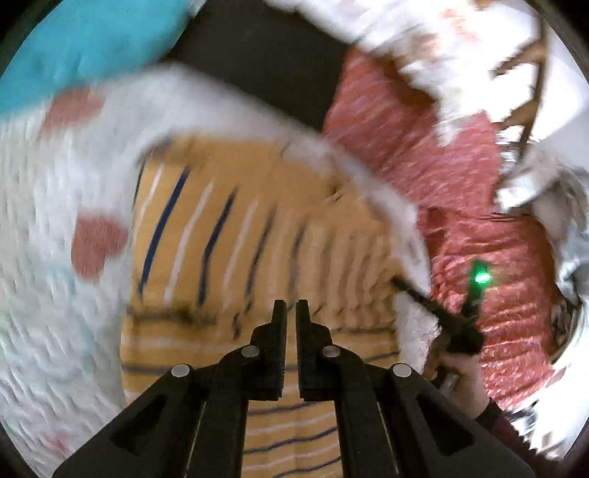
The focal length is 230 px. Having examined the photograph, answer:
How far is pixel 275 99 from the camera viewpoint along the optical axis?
14.44 inches

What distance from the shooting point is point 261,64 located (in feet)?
0.99

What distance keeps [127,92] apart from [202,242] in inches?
9.59

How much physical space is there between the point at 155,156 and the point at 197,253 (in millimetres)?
120

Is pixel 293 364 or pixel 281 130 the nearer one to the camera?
pixel 293 364

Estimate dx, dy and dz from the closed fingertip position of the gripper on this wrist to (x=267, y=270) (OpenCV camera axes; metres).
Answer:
(-0.026, -0.010, 0.105)

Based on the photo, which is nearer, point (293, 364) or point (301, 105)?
point (293, 364)

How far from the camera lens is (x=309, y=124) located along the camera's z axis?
16.70 inches

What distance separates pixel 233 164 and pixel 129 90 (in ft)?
0.65

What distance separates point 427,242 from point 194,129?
700 mm

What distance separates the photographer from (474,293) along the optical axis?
0.22 m

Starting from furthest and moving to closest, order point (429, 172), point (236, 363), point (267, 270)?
point (429, 172) → point (267, 270) → point (236, 363)

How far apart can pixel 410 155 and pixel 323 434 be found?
0.59m

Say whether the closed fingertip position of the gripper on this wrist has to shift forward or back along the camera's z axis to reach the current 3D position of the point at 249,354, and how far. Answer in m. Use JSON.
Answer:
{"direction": "back", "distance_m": 0.047}

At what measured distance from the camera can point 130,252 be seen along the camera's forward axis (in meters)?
0.16

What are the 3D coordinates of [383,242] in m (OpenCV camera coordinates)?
(0.167, -0.007, 0.396)

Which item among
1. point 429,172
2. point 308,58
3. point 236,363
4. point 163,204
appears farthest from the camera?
point 429,172

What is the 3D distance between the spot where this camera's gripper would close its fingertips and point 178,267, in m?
0.11

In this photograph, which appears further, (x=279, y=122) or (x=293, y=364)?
(x=279, y=122)

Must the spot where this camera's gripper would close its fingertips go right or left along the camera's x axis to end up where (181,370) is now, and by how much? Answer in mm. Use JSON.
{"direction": "left", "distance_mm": 42}

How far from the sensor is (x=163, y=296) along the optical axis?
0.503 ft

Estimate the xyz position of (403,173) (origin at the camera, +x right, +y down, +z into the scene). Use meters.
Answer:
(0.303, -0.200, 0.546)

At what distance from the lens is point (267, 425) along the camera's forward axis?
15.7 centimetres

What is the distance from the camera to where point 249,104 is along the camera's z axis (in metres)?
0.35

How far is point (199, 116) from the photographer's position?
0.26 meters

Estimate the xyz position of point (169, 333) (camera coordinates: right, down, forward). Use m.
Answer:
(-0.093, 0.066, 0.144)

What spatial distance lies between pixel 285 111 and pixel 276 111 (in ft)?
0.06
